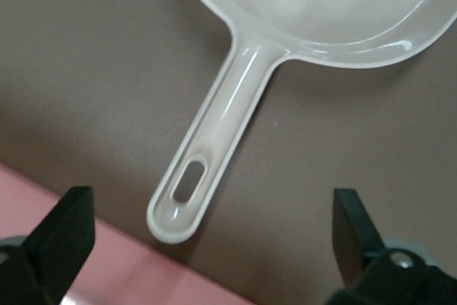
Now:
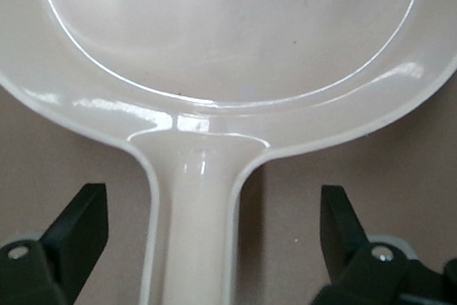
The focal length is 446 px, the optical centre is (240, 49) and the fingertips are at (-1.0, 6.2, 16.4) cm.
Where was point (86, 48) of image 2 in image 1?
out of view
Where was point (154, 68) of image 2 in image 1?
out of view
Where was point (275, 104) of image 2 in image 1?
[302, 44]
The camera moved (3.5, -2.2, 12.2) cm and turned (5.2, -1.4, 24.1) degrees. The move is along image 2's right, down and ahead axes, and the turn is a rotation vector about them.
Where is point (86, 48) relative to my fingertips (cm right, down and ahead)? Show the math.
Match in image 1: out of view, so can't triangulate
Depth by eye ≈ 21.3 cm
Right of the camera = (x − centre x) × depth / focal length = (86 − 240) × 21.3 / 446 = -7.4 cm
Down from the camera = (y − centre y) × depth / focal length = (48 − 49) × 21.3 / 446 = 0.0 cm
Offset = (right, down, depth) − fingertips = (-7.4, 0.0, 21.3) − (-1.0, 6.2, 16.4) = (-6.4, -6.2, 4.9) cm
Would the fingertips close on that exact spot? no
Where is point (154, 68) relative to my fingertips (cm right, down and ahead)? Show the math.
Match in image 1: out of view, so can't triangulate
Depth by eye ≈ 21.3 cm
Right of the camera = (x − centre x) × depth / focal length = (154 − 240) × 21.3 / 446 = -4.1 cm
Down from the camera = (y − centre y) × depth / focal length = (68 − 49) × 21.3 / 446 = 0.9 cm
Offset = (right, down, depth) − fingertips = (-4.1, 0.9, 21.3) − (-1.0, 6.2, 16.4) = (-3.1, -5.3, 4.9) cm
Would the fingertips close on that exact spot? no
